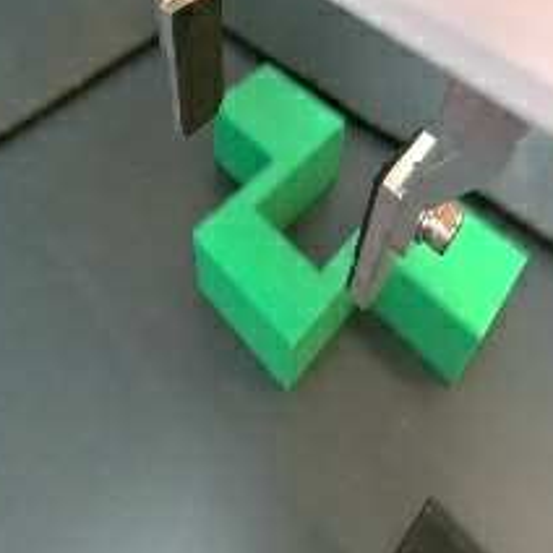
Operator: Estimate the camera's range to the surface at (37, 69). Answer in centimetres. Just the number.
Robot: 25.2
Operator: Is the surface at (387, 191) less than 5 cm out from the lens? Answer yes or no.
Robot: No.
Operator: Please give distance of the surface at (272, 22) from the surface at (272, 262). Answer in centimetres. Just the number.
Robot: 17.9
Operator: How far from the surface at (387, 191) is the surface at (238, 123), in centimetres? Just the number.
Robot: 12.8
